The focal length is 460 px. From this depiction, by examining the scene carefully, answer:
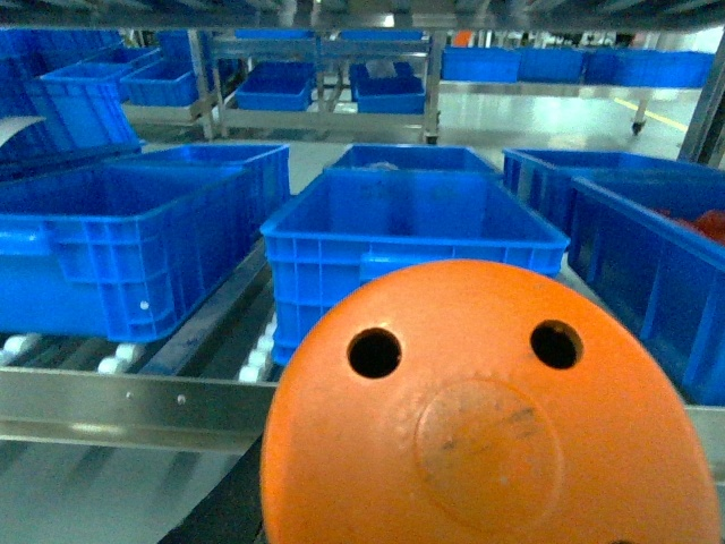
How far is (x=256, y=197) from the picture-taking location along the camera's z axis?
39.47 inches

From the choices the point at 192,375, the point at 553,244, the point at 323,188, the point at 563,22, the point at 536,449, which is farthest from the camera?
the point at 563,22

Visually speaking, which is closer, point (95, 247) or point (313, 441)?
point (313, 441)

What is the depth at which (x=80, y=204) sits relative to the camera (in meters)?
0.845

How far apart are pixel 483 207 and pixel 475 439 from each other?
32.27 inches

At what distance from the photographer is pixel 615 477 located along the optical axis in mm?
66

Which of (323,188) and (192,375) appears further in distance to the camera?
(323,188)

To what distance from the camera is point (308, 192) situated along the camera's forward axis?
26.74 inches

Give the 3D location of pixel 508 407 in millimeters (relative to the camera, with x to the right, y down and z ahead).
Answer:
(22, 20, 72)

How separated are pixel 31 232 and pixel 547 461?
600mm

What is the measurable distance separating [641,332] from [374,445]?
0.629m

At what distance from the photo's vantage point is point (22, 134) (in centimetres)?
92.4

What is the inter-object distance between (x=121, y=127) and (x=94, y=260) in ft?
2.936

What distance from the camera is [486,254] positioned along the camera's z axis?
1.504 ft

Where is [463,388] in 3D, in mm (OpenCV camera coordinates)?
(15, 17, 74)

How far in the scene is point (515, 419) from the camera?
0.071m

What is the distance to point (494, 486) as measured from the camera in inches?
2.63
